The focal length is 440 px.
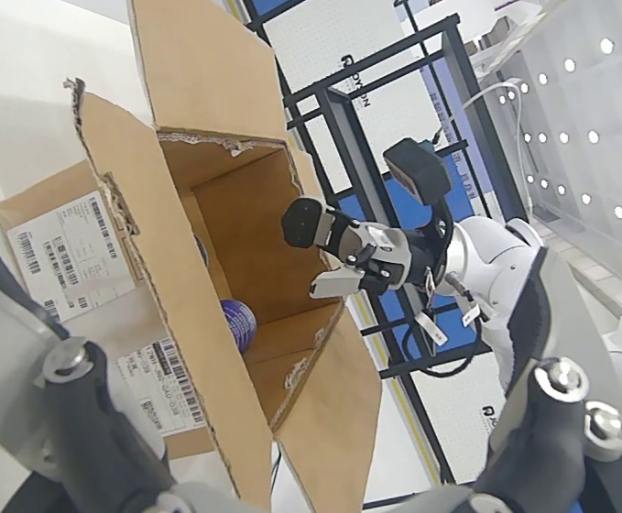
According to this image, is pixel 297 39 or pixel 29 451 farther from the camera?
pixel 297 39

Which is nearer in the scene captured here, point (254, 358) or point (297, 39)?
point (254, 358)

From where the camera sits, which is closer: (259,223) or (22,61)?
(22,61)

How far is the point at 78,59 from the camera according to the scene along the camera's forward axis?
490 mm

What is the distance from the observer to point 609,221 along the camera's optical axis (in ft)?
18.93

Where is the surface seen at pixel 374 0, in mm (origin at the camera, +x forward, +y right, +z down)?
(2939, 440, -1787)

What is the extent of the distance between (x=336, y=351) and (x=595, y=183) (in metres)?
6.66

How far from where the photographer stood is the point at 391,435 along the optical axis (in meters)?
3.17

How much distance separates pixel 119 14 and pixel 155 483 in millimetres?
2188

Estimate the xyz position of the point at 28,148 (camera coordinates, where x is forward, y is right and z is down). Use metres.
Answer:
(0.391, -0.255, -0.097)

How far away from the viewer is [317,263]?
59.6cm

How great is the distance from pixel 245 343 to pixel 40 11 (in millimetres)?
427

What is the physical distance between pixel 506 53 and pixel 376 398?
6.42 m

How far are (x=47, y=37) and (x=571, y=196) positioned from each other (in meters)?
6.89

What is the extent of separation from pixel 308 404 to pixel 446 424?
12.187ft

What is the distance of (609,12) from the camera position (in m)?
4.53

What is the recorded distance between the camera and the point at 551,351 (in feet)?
0.29

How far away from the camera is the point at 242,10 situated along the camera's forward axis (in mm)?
3226

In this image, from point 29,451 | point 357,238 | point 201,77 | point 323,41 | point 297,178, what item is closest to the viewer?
point 29,451

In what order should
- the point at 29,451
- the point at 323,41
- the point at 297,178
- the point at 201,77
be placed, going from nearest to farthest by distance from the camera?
the point at 29,451, the point at 201,77, the point at 297,178, the point at 323,41

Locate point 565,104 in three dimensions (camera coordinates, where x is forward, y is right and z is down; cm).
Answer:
(571.8, 348.1, -206.6)

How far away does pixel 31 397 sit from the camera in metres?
0.08

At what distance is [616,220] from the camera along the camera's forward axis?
5.66m
